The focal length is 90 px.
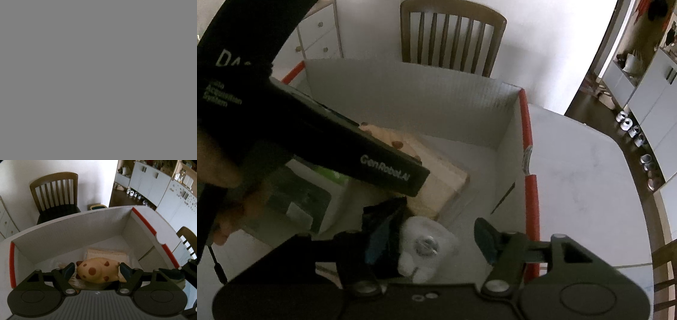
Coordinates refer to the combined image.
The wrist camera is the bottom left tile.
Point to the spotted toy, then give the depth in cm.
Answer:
(98, 270), 13.5 cm

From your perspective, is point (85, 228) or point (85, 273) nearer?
point (85, 273)

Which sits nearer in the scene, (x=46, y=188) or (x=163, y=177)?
(x=46, y=188)

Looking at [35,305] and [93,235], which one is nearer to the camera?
[35,305]

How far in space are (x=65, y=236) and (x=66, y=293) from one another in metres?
0.136

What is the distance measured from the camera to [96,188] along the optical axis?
38.18 inches

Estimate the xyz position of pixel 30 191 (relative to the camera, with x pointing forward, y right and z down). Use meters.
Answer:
(0.599, -0.625, -0.473)

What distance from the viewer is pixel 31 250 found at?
15.6cm

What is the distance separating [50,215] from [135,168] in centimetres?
222.2

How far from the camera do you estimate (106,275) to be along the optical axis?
14.1cm

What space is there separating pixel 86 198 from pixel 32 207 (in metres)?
0.636

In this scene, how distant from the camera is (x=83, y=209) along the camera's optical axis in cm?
114.7

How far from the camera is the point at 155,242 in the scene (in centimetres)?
16.8

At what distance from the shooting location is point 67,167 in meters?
0.615

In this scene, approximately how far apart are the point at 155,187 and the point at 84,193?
5.223ft

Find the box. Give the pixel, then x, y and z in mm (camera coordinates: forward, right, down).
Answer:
[73,228], at (174, -45, -25)

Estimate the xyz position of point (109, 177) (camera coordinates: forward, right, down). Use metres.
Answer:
(0.909, 0.149, -0.772)

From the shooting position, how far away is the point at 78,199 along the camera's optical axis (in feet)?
3.248

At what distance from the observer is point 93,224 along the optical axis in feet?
0.617
